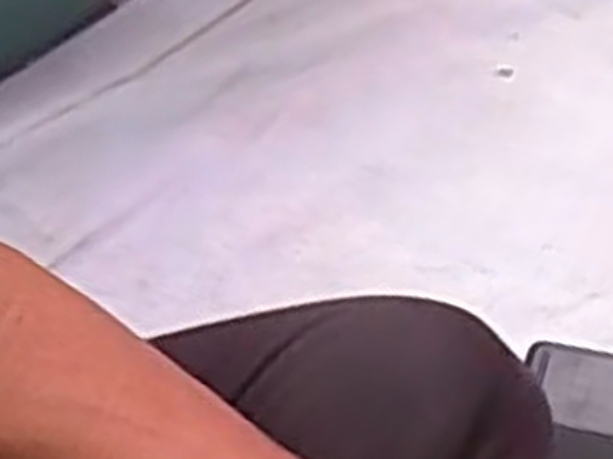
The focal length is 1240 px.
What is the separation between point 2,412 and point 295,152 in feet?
1.388

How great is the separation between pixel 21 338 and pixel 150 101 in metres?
0.459

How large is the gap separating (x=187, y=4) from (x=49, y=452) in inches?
23.49

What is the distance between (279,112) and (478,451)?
436 mm

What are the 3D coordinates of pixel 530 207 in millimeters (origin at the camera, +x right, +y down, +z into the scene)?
(136, -13, 746)

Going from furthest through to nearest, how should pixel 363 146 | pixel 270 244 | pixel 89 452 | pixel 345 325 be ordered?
pixel 363 146 > pixel 270 244 > pixel 345 325 > pixel 89 452

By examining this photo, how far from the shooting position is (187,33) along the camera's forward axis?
2.998ft

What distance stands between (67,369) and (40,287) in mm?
34

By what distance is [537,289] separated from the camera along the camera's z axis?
70.4 cm

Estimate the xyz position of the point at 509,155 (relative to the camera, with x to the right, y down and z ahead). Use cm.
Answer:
(13.0, -4.8, 78.7)

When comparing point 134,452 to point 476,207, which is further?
point 476,207

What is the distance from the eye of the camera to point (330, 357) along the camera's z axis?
45.0cm

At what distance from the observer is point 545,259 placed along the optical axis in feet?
2.333

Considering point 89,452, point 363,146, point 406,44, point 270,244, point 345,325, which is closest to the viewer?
point 89,452

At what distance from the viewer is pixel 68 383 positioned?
0.400 metres

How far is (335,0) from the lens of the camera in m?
0.921

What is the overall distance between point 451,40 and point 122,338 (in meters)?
0.514

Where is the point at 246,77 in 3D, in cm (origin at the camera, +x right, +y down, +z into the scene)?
(-3.9, -10.4, 86.0)

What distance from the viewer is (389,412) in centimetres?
43.8

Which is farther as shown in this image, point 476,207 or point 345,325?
point 476,207

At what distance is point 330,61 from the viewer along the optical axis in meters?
0.869

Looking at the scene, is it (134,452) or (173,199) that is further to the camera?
(173,199)

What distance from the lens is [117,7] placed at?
93.1cm
